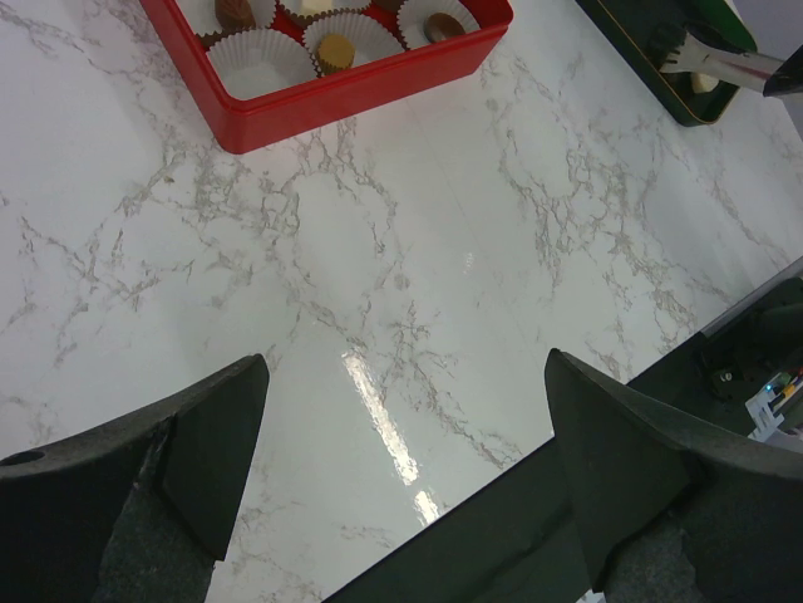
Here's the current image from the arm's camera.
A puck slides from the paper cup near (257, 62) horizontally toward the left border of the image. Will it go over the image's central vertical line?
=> no
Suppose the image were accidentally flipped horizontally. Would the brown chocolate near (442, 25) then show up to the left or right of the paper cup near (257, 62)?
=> left
